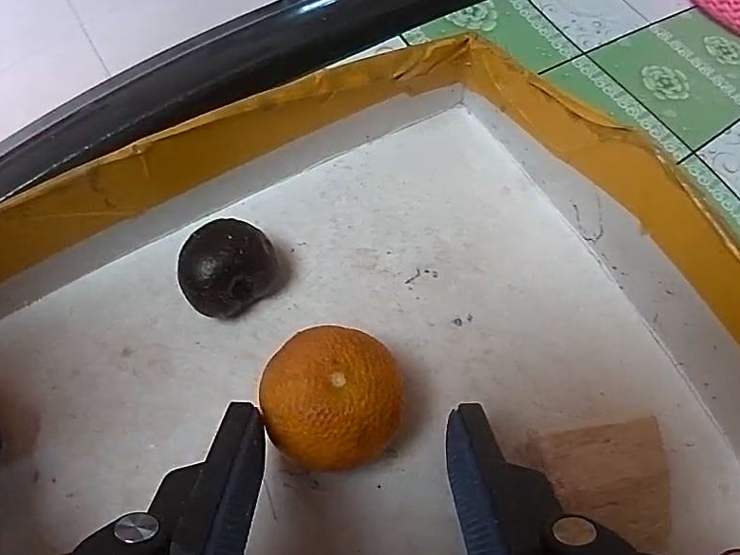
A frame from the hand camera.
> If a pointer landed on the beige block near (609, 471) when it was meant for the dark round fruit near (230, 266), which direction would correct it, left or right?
Left
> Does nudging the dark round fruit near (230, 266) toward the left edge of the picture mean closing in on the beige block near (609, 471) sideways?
No
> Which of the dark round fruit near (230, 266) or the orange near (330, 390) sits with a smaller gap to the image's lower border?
The orange
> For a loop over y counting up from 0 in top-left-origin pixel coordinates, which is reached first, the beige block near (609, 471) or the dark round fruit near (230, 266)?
The dark round fruit
